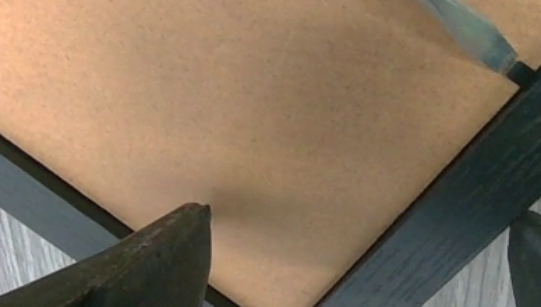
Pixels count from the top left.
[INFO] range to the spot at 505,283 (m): 0.159
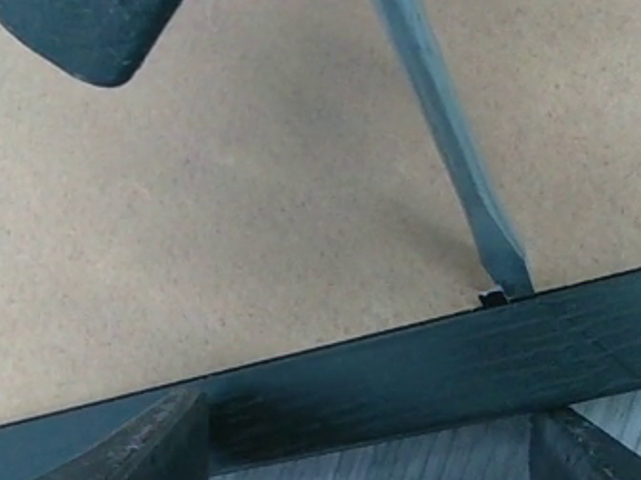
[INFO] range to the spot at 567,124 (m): 0.146
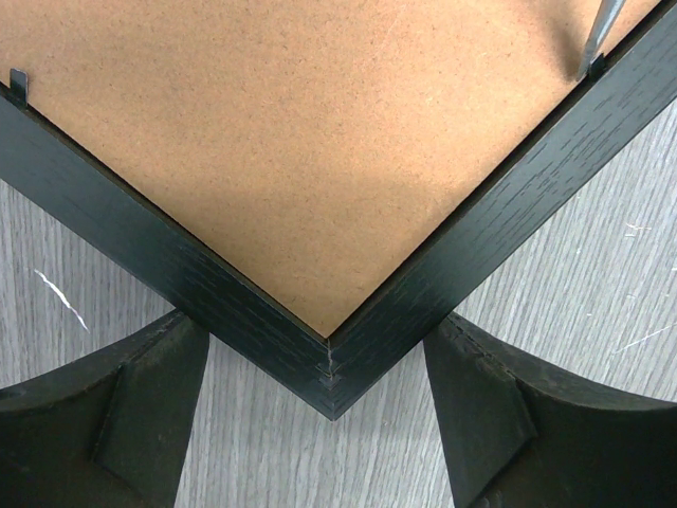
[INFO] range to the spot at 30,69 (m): 0.105
